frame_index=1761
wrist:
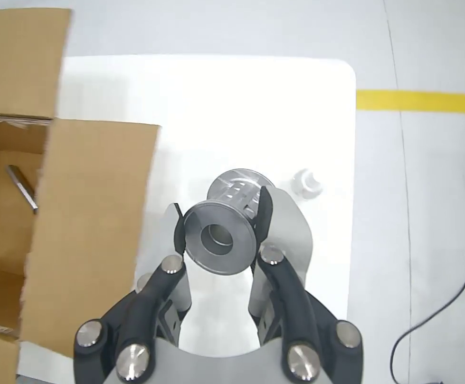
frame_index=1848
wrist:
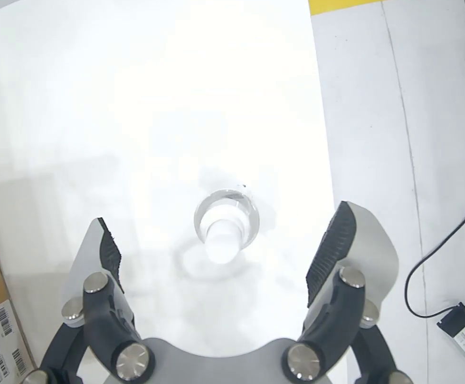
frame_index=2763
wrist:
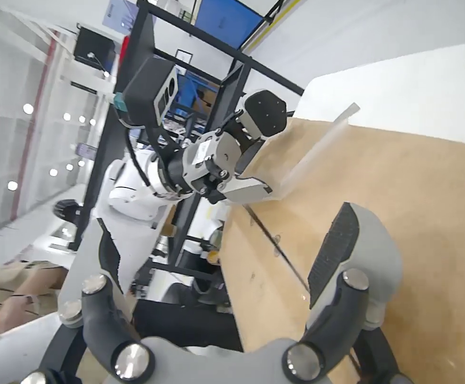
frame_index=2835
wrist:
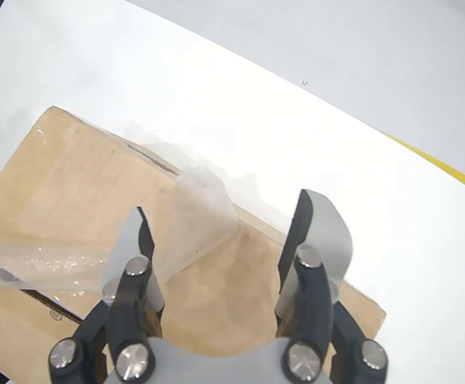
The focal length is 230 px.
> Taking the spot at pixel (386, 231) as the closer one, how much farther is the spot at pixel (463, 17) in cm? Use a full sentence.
The additional distance from the camera to the spot at pixel (463, 17), beyond the spot at pixel (386, 231), is 59.4 centimeters.
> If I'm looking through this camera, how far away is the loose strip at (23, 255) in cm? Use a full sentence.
The loose strip at (23, 255) is at a depth of 16.4 centimeters.
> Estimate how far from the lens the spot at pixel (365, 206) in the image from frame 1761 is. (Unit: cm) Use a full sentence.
The camera sees the spot at pixel (365, 206) in the image from frame 1761 at a depth of 87.7 centimeters.
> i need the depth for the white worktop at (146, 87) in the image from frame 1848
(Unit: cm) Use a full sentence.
Relative to the camera, the white worktop at (146, 87) in the image from frame 1848 sits at a depth of 21.4 centimeters.
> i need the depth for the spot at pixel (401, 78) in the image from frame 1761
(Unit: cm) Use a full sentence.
Seen from the camera, the spot at pixel (401, 78) in the image from frame 1761 lies at a depth of 103.9 centimeters.
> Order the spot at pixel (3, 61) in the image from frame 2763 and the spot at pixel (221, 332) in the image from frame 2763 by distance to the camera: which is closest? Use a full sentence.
For the spot at pixel (3, 61) in the image from frame 2763 versus the spot at pixel (221, 332) in the image from frame 2763, closer to the camera is the spot at pixel (221, 332) in the image from frame 2763.
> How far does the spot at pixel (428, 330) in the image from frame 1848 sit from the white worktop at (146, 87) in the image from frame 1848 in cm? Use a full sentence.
A string stretched from the white worktop at (146, 87) in the image from frame 1848 to the spot at pixel (428, 330) in the image from frame 1848 would measure 118.8 centimeters.
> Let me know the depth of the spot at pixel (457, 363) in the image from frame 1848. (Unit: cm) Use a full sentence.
The spot at pixel (457, 363) in the image from frame 1848 lies at roughly 83.8 centimeters from the camera.
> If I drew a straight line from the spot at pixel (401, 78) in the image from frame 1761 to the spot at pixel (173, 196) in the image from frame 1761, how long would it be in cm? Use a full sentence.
The 3D distance between the spot at pixel (401, 78) in the image from frame 1761 and the spot at pixel (173, 196) in the image from frame 1761 comes to 123.0 centimeters.
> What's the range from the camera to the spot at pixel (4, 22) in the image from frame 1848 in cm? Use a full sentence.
The camera sees the spot at pixel (4, 22) in the image from frame 1848 at a depth of 21.0 centimeters.
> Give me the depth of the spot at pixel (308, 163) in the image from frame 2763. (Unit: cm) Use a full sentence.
The photo places the spot at pixel (308, 163) in the image from frame 2763 at a depth of 23.3 centimeters.
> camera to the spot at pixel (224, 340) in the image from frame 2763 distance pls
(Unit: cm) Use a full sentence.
The distance between the lens and the spot at pixel (224, 340) in the image from frame 2763 is 90.8 centimeters.
